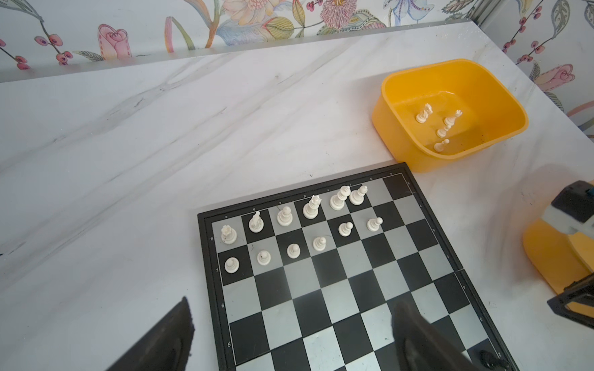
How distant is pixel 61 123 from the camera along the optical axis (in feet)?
1.068

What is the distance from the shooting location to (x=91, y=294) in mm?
248

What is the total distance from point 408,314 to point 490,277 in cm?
34.9

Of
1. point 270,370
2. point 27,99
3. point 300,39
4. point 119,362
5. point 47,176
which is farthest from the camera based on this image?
point 300,39

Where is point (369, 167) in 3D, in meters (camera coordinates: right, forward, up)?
(0.119, 0.377, 0.028)

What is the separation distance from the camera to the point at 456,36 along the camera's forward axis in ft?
1.919

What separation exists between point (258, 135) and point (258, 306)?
235 mm

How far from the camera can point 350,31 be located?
0.565 m

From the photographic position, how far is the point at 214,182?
32.5 cm

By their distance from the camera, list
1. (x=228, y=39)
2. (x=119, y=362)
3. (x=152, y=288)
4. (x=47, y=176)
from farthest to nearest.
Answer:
1. (x=228, y=39)
2. (x=47, y=176)
3. (x=152, y=288)
4. (x=119, y=362)

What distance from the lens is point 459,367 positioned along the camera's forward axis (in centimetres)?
6.2

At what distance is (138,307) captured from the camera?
0.251 metres

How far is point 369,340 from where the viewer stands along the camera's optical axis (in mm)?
254

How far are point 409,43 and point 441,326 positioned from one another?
0.551m

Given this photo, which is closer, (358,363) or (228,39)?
(358,363)

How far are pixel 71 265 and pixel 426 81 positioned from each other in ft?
1.964

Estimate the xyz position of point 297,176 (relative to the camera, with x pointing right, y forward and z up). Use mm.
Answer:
(-1, 350, 13)

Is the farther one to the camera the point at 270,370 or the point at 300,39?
the point at 300,39

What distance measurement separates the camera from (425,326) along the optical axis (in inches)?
3.02

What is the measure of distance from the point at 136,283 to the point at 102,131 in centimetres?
21.9

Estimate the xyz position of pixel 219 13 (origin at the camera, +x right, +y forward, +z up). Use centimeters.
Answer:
(-14.6, 42.4, 30.3)

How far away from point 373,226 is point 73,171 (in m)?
0.408

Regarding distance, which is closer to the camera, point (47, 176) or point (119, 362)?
point (119, 362)
